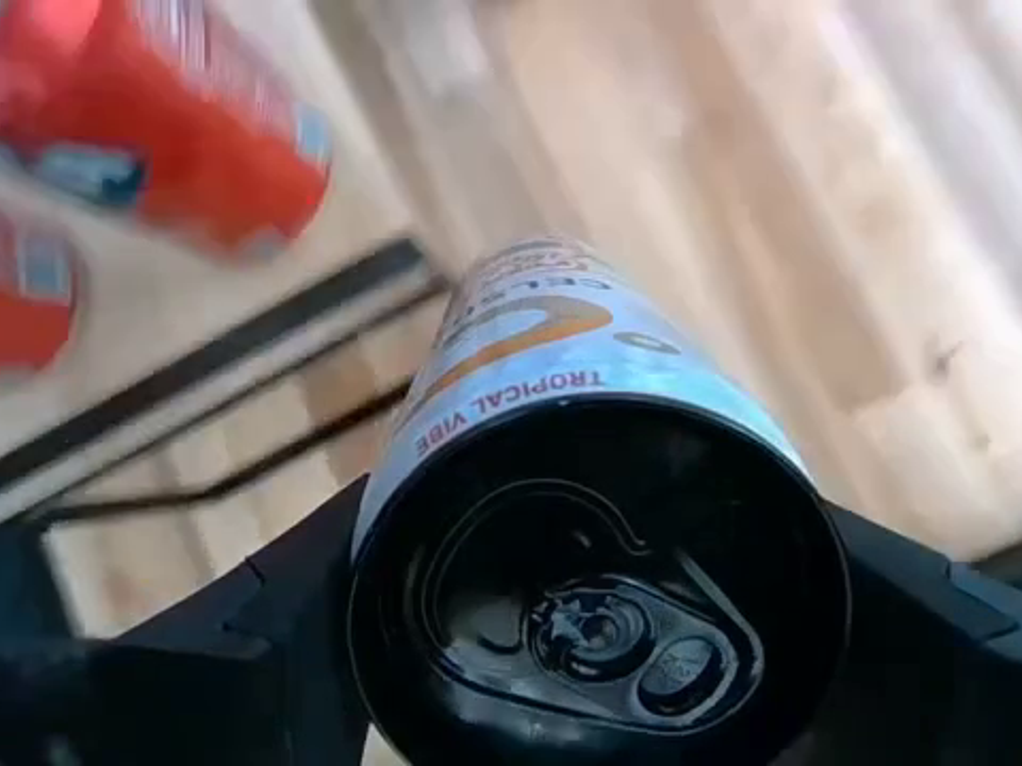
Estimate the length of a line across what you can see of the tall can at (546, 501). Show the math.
Physical size ≈ 5.0 cm
Edges: (363, 501), (820, 501)
Size in the image = 820 - 363 = 457 px
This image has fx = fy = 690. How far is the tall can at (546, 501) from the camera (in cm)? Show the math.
Distance = focal length · physical size / size in the image = 690 · 5.0 / 457 = 7.5 cm
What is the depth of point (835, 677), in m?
0.078
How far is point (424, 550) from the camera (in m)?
0.075
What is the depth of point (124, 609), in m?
0.404
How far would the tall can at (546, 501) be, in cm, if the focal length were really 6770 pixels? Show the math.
Distance = focal length · physical size / size in the image = 6770 · 5.0 / 457 = 74.1 cm
